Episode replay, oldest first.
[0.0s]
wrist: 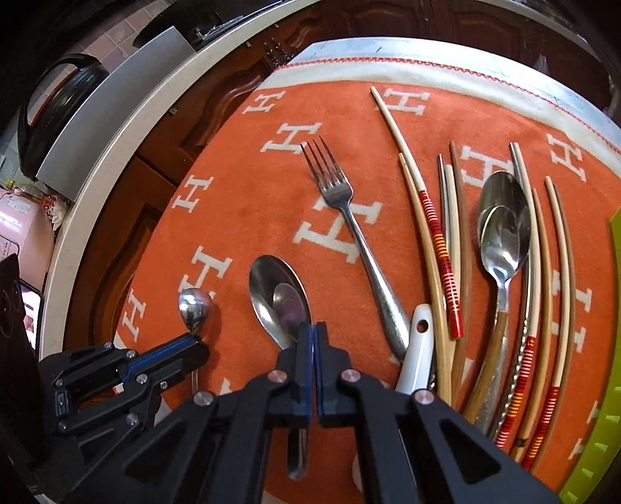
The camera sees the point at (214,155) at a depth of 239 mm.
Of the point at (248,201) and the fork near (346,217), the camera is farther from the point at (248,201).
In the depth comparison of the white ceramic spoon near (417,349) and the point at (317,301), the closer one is the white ceramic spoon near (417,349).
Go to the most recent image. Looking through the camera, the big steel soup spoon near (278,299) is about 143 mm away.
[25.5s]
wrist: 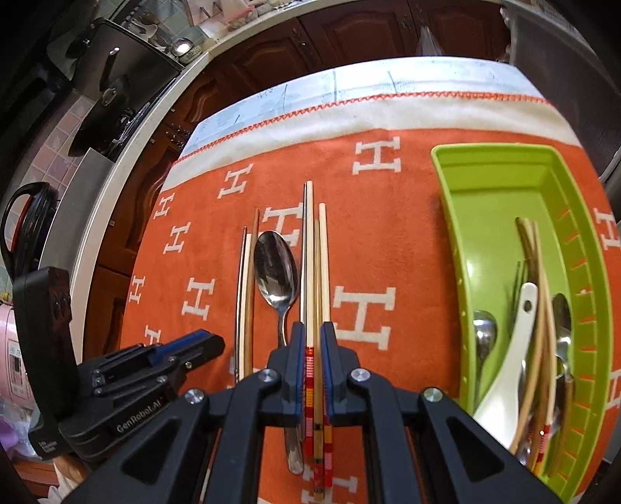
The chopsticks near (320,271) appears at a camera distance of 188 mm.
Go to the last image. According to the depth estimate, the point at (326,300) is 177 mm from the camera.
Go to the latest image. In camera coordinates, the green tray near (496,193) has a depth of 146 mm.
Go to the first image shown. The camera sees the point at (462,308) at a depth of 110 mm.
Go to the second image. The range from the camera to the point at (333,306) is 177 mm.
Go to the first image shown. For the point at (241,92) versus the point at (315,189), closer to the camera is the point at (315,189).
